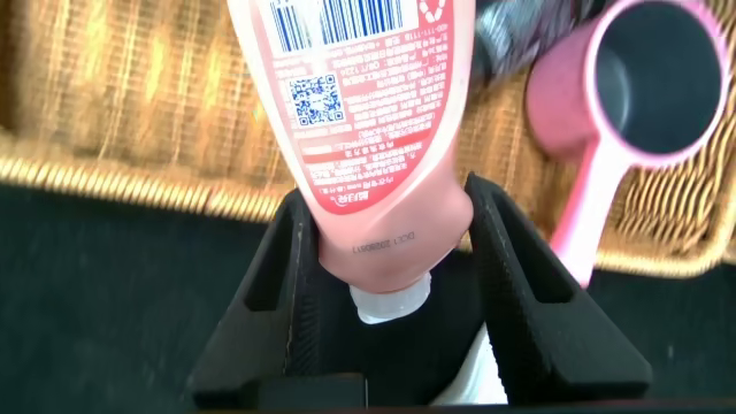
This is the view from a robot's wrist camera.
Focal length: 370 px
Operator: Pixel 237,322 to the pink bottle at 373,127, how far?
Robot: 5.0 cm
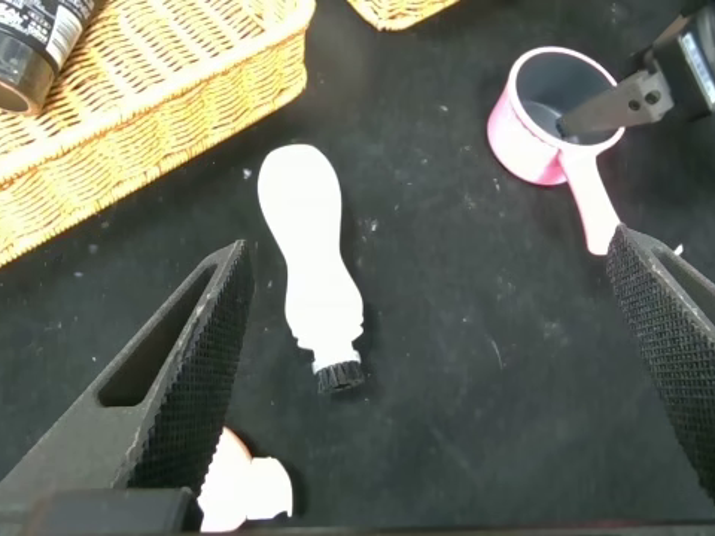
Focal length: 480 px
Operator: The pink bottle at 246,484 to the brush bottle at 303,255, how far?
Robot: 12.3 cm
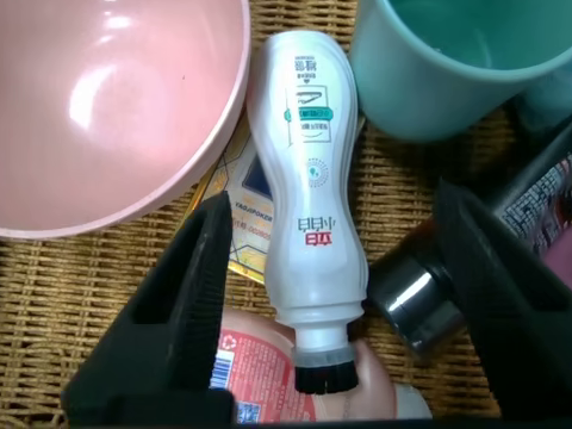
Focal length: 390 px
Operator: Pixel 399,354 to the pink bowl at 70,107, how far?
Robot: 20.0 cm
